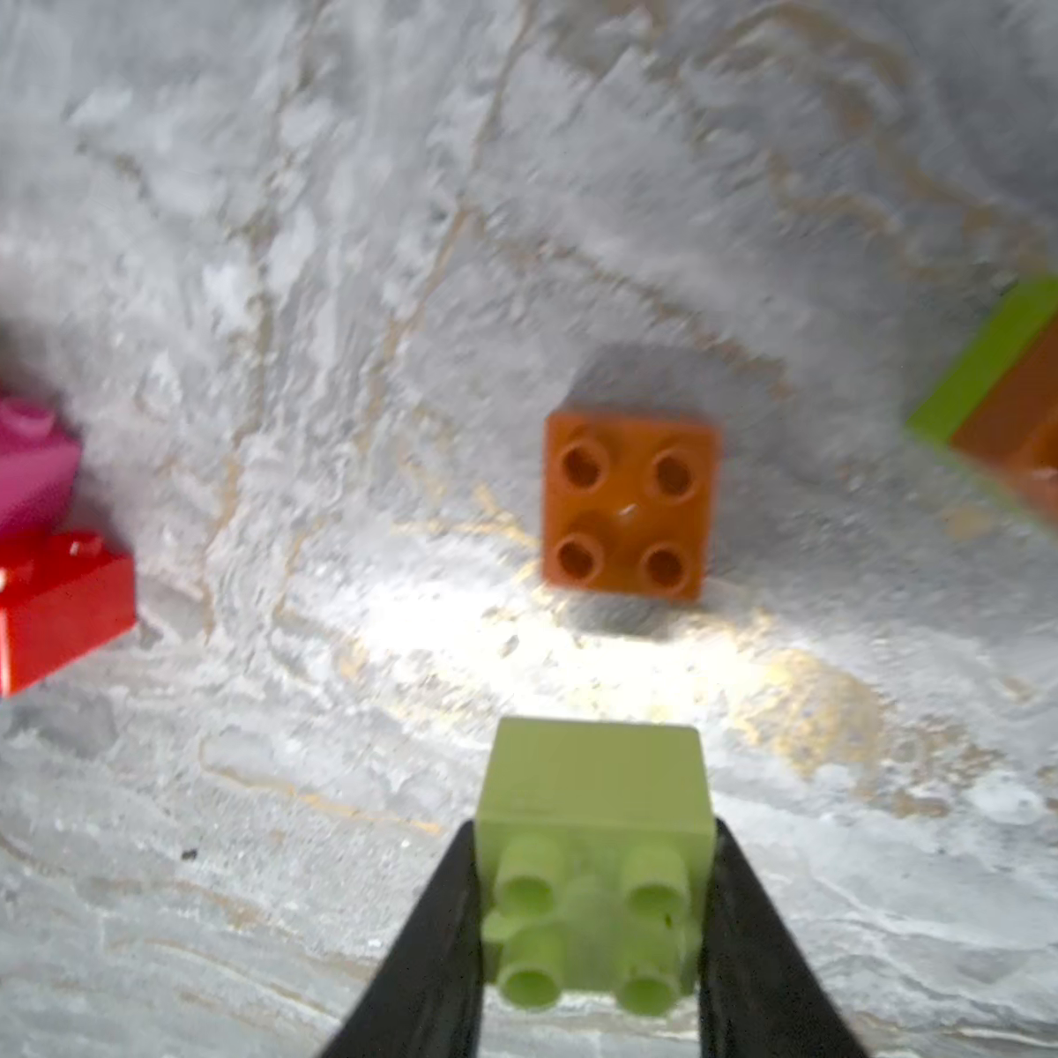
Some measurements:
Tearing strips off a print of this image starting at its bottom, which of the orange brick at (x=631, y=502) or the lime green brick at (x=592, y=788) is torn away first? the lime green brick
Starting a slow upward pan at the bottom of the picture, which would a viewer see before the other: the lime green brick at (x=592, y=788) or the orange brick at (x=631, y=502)? the lime green brick
